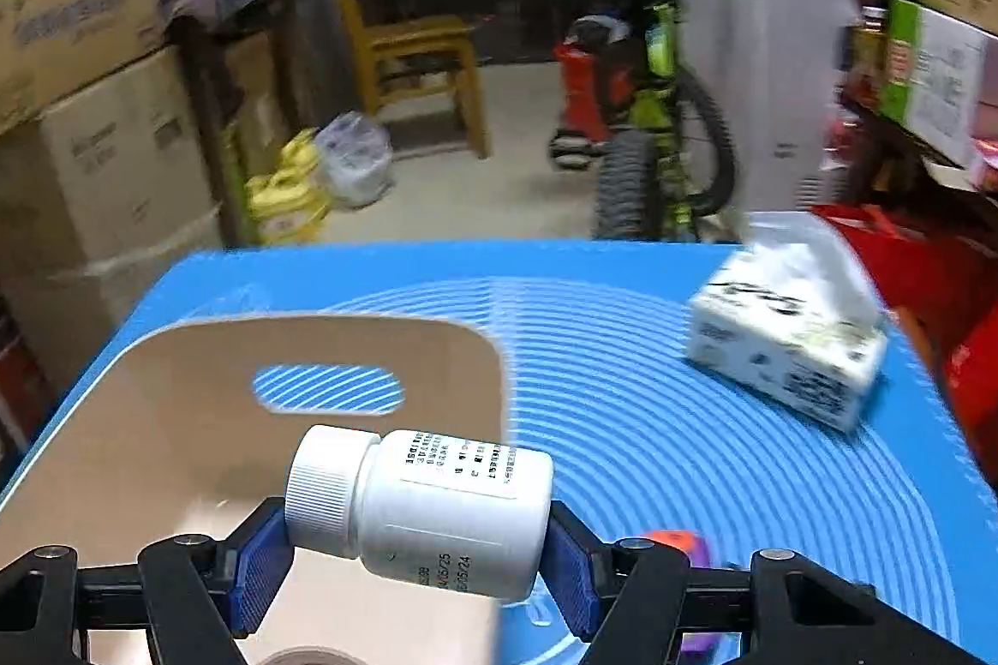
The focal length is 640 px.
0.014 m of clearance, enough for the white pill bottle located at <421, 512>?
no
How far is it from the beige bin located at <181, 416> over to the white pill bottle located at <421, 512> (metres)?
Straight line: 0.254 m.
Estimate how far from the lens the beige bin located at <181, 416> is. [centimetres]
Depth: 33.6 cm.
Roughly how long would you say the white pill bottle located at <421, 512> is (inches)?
I'd say 2.0 in.
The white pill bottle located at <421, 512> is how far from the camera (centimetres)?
About 11.8 cm.
